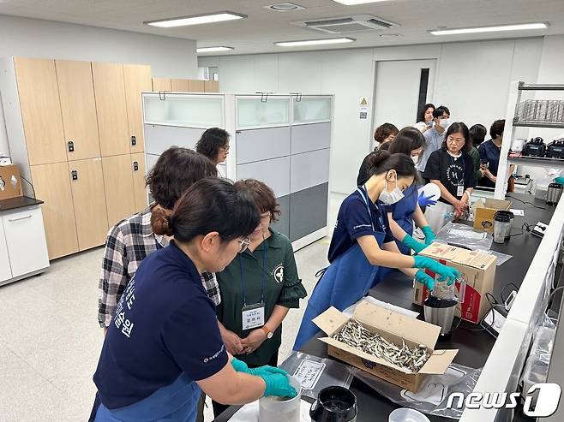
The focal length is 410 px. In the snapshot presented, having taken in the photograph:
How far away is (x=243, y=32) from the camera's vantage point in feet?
17.4

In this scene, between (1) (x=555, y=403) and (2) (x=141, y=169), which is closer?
(1) (x=555, y=403)

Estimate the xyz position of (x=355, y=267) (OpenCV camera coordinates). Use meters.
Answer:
(0.38, 0.29, 2.12)

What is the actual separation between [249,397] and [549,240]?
920mm

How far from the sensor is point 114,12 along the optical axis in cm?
406

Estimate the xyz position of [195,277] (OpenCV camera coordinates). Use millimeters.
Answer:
(-225, 173, 1067)

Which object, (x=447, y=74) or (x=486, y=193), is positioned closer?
(x=486, y=193)

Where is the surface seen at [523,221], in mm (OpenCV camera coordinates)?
(1857, 79, 3182)

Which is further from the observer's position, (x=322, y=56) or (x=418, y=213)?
(x=322, y=56)

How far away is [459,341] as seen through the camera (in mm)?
1595

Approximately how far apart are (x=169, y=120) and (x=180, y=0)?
1142mm

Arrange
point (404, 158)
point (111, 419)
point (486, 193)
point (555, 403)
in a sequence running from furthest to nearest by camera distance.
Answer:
point (486, 193)
point (404, 158)
point (111, 419)
point (555, 403)

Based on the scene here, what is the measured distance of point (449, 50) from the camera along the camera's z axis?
6195 mm

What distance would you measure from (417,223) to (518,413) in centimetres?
188

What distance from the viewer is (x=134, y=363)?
1.06 meters

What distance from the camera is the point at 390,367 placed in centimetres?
128

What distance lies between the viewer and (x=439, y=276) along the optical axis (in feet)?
5.80

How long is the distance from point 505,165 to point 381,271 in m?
2.02

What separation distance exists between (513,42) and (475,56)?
1.67ft

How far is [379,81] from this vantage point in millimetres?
7039

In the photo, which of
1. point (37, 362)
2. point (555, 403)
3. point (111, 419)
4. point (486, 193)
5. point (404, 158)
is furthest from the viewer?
point (486, 193)

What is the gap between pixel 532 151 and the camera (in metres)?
3.47

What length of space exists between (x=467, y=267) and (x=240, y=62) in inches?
304
